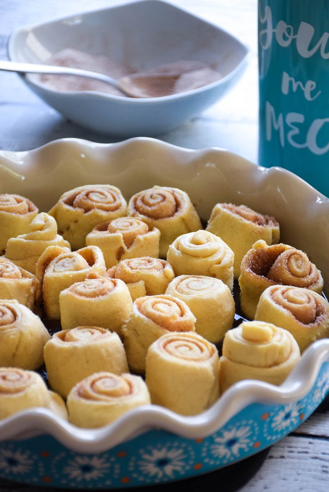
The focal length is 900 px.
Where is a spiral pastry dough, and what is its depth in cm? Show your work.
Pixel: (183, 372)
Endpoints: (172, 333), (194, 415)
Apparent span = sqrt((194 - 172)^2 + (415 - 333)^2) = 85 px
Physical span ≈ 4.5 cm
Distance from the camera = focal length * physical span / apparent span = 900 * 4.5 / 85 = 47.6 cm
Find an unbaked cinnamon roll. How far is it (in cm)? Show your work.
Pixel: (105, 399)
Endpoints: (68, 411), (146, 386)
Apparent span = sqrt((146 - 68)^2 + (411 - 386)^2) = 82 px
Physical span ≈ 4.1 cm
Distance from the camera = focal length * physical span / apparent span = 900 * 4.1 / 82 = 45.0 cm
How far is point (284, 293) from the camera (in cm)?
53.6
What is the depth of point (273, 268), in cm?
57.4
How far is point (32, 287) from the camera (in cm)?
57.7
